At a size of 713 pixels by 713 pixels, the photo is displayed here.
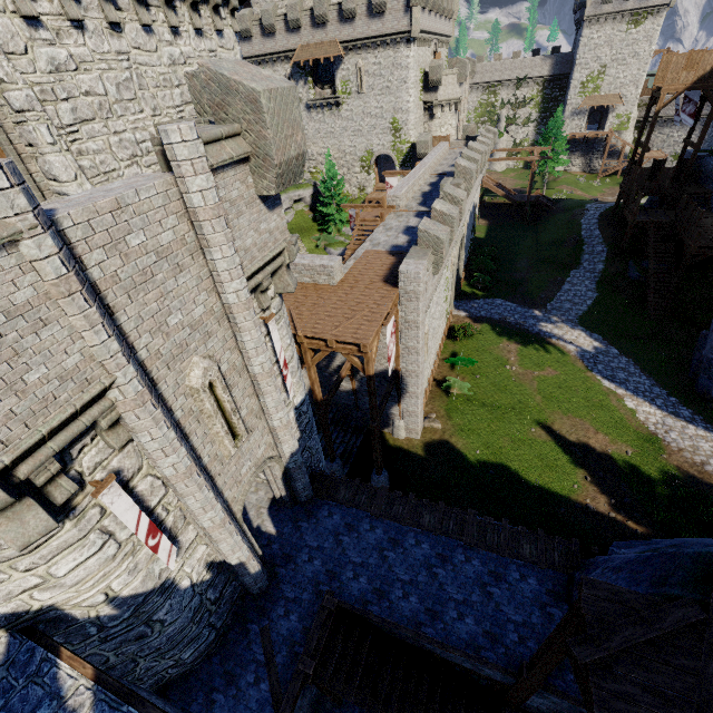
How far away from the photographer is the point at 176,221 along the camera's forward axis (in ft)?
20.8

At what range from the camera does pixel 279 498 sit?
12219 millimetres

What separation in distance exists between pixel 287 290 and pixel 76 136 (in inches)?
229

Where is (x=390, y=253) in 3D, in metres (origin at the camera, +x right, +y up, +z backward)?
(1.79, 5.43, -18.78)

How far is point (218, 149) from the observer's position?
6.39 metres

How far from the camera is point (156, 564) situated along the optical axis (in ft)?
23.4

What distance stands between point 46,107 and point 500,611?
52.9 ft

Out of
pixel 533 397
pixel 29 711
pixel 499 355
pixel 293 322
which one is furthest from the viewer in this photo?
pixel 499 355

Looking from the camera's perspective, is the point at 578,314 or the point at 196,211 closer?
the point at 196,211

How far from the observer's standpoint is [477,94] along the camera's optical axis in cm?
6259

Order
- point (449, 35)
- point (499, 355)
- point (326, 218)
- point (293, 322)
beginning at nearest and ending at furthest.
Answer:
point (293, 322), point (499, 355), point (326, 218), point (449, 35)

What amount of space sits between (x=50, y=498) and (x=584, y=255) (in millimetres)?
41444

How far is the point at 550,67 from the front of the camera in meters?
56.9

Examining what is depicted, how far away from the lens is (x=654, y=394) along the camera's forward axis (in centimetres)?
2236

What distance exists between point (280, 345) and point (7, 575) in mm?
6432

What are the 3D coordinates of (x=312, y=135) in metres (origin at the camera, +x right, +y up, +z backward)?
(-5.29, 26.58, -42.84)

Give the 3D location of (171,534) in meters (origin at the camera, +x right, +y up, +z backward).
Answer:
(-3.84, -3.67, -7.37)

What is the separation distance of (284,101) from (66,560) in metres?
8.87

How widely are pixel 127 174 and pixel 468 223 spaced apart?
103 feet

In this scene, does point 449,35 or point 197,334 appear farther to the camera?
point 449,35

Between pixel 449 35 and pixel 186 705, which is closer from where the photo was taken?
pixel 186 705

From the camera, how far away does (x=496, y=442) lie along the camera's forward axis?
20531 millimetres

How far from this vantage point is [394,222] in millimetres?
22656
